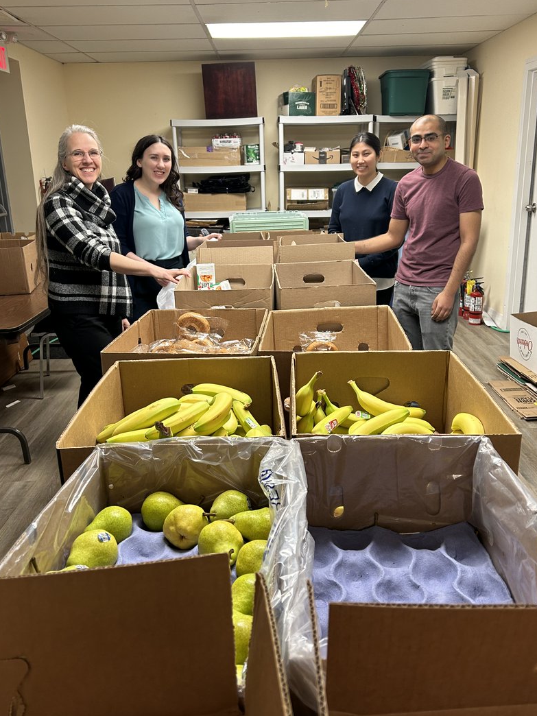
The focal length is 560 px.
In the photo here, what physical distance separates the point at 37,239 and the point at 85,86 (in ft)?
15.4

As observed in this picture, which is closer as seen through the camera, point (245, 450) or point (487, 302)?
point (245, 450)

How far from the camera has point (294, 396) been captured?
4.57 feet

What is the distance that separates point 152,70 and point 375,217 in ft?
13.4

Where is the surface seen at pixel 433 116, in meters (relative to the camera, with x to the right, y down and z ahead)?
(0.73, -1.07, 2.45)

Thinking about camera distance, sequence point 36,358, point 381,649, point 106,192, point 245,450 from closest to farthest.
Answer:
point 381,649 < point 245,450 < point 106,192 < point 36,358

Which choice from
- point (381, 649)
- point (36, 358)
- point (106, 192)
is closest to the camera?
point (381, 649)

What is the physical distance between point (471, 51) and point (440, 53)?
1.04 feet

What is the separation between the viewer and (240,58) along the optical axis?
586 centimetres

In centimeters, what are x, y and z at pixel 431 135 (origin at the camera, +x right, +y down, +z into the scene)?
(70, -96, 239)

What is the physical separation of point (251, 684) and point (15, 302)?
10.1ft

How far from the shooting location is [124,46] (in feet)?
16.9

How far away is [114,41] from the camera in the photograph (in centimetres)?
488

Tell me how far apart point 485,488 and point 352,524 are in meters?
0.28

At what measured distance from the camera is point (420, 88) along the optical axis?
562 centimetres

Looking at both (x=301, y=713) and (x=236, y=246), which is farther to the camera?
(x=236, y=246)

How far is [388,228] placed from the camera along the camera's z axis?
3.05 m

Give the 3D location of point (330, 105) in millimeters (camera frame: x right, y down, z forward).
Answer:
(639, -2606, 5714)

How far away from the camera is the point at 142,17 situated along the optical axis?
406cm

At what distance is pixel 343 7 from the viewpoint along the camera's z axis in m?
3.89

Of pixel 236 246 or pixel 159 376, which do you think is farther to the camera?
pixel 236 246

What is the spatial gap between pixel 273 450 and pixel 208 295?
1221 millimetres

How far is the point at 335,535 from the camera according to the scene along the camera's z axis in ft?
3.90
